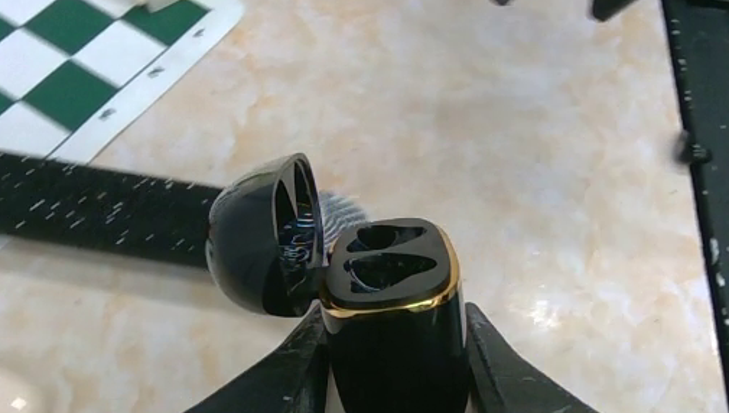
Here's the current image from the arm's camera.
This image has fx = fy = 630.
[request] Guess how far pixel 631,289 is from the lens.
[A] 26.0 inches [B] 53.8 inches [C] 12.6 inches [D] 111.4 inches
[reply] C
[request] Of pixel 705,374 and pixel 316,124, which lies nearer to the camera?
[A] pixel 705,374 [B] pixel 316,124
[reply] A
[request] Can you tell how far pixel 644,371 is from the camera?
[A] 11.7 inches [B] 6.4 inches [C] 21.4 inches
[reply] A
[request] Please tell me the depth of pixel 287,106 as seen from the camera.
[A] 14.0 inches [B] 24.8 inches [C] 43.8 inches [D] 77.4 inches
[reply] A
[request] How far off is pixel 95,3 from pixel 287,106?
[A] 5.2 inches [B] 3.1 inches [C] 8.8 inches
[reply] A
[request] How far does the camera sit from pixel 560,337?
[A] 11.9 inches [B] 23.2 inches [C] 45.0 inches
[reply] A
[request] For this image, determine the depth of pixel 95,3.
[A] 7.3 inches [B] 14.9 inches
[reply] B
